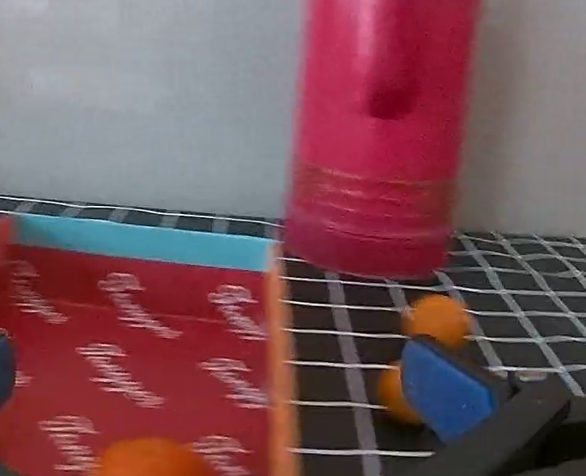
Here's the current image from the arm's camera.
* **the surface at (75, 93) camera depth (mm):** 548
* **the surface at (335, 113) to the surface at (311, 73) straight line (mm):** 42
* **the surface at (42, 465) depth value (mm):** 222
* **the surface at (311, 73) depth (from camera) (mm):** 454
